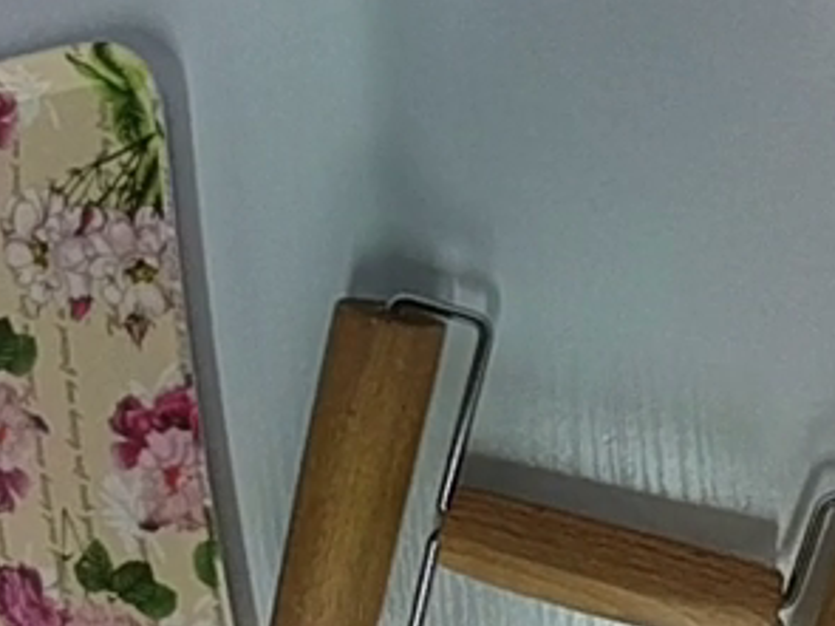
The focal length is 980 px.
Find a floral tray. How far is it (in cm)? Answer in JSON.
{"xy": [32, 522], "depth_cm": 28.3}
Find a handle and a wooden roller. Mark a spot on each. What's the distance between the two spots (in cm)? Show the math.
Handle: pixel (598, 567), depth ~ 23.4 cm
Wooden roller: pixel (383, 355), depth ~ 24.1 cm
Difference in the image plane ~ 7.6 cm
Depth difference = 24.1 - 23.4 = 0.7 cm
Distance = sqrt(difference in the image plane**2 + depth difference**2) = sqrt(7.6**2 + 0.7**2) = 7.6 cm
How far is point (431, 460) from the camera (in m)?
0.247
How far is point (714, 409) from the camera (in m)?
0.255
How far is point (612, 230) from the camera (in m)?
0.259
